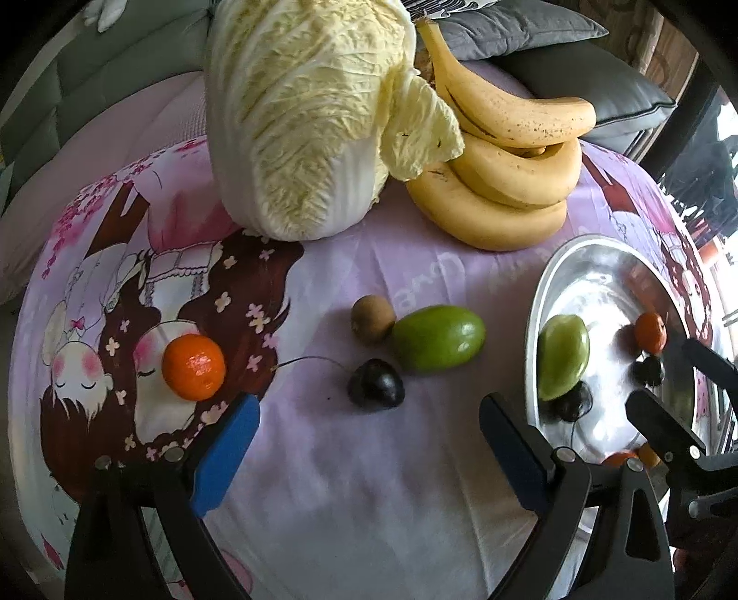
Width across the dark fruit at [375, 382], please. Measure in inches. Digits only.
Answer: 1.1
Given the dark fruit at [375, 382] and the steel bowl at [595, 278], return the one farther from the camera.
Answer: steel bowl
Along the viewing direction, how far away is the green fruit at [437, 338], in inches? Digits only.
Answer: 5.6
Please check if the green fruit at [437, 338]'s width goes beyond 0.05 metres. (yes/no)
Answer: No.
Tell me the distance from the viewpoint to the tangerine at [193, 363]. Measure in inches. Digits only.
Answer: 5.3
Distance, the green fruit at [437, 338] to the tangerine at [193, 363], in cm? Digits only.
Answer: 13.4
